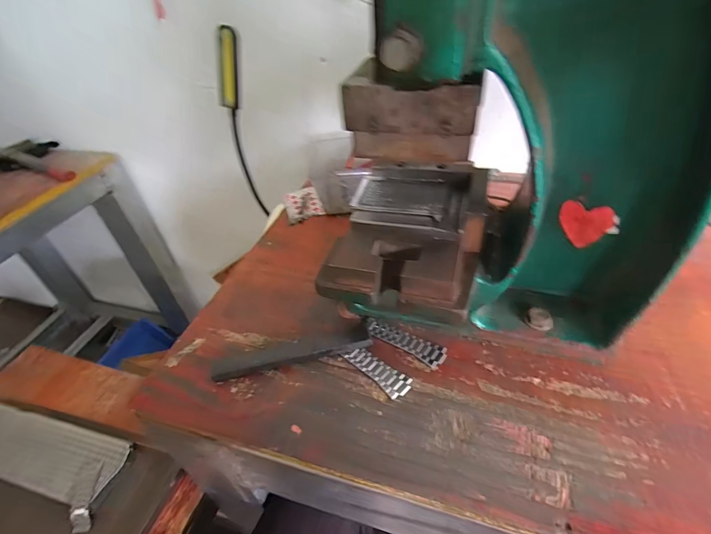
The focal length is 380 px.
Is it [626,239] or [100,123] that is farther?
[100,123]

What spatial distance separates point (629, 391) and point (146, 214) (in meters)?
1.040

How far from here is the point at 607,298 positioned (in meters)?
0.345

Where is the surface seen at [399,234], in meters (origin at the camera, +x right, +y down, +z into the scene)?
(0.039, -0.029, 0.339)

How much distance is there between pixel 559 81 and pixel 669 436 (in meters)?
0.274

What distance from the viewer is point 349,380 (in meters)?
0.351

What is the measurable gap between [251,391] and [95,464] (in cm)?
35.0

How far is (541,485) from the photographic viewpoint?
271mm

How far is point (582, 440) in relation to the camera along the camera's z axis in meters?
0.291

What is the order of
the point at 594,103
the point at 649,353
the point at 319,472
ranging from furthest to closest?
the point at 649,353 → the point at 319,472 → the point at 594,103

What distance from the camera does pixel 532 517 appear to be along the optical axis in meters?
0.258

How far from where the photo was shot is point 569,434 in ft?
0.967

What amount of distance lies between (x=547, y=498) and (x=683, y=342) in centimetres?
19.7

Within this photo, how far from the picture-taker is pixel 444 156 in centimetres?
31.6

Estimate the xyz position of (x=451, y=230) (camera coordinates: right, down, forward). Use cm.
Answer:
(8.3, -3.1, 32.6)

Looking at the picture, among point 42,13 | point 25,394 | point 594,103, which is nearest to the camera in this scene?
point 594,103

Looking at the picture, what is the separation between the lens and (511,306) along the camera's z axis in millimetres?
370

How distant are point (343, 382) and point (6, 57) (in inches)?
37.70

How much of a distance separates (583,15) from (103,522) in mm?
707

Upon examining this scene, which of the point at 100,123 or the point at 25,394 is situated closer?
the point at 25,394

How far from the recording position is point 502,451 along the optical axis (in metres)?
0.290

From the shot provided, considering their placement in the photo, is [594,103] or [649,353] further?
[649,353]

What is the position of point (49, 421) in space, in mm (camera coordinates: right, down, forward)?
(-445, 224, 554)
